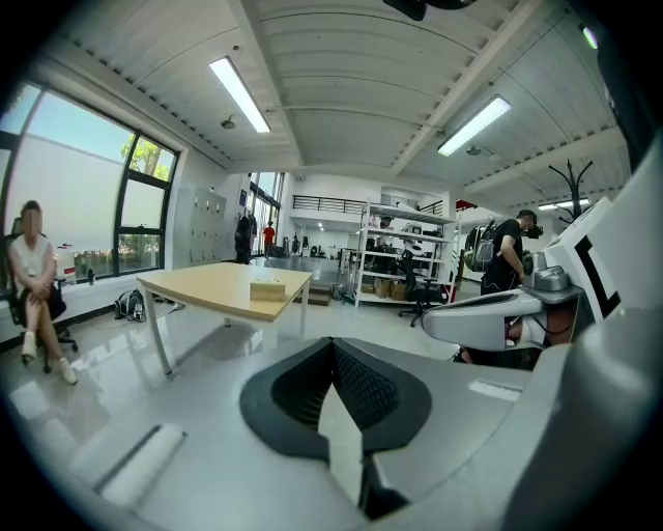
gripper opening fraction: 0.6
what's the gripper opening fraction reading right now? 0.6
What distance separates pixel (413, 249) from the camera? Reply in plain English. Somewhere near 2.78 m.
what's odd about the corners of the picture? they're dark, like a fisheye lens
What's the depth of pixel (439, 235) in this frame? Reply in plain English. 2.77 m or so.
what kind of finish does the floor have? smooth and shiny, with reflections
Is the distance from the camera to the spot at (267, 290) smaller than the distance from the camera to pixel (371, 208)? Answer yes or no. Yes.
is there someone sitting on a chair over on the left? yes, a person is sitting on a chair by the windows.
